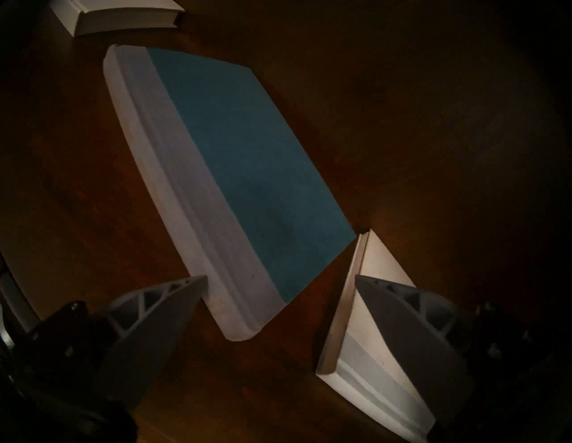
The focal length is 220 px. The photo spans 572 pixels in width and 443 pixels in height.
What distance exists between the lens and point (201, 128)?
15.4 centimetres

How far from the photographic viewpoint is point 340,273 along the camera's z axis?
234 mm

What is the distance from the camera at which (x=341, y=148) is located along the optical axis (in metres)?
0.26

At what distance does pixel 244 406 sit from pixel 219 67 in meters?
0.29

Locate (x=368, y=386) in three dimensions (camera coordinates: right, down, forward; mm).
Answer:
(72, 139, 160)

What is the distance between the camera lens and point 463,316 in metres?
0.06

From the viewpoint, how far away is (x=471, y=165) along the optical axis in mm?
201

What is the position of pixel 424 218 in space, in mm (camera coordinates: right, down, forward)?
(175, -2, 253)

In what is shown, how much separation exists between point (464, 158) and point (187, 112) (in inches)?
10.51

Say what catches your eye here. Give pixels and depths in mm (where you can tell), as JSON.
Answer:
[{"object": "blue book", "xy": [241, 166], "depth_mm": 164}, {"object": "pale blue band", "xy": [381, 377]}]

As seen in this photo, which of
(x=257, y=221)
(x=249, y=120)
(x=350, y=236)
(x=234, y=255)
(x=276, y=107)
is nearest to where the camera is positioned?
(x=234, y=255)

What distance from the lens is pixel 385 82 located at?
0.659 feet

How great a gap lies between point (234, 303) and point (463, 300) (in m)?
0.35

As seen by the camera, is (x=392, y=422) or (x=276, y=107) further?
(x=276, y=107)

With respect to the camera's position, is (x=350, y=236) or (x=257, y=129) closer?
(x=257, y=129)

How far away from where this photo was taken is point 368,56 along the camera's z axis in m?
0.19

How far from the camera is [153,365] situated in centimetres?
6.6

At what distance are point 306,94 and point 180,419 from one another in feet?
0.99
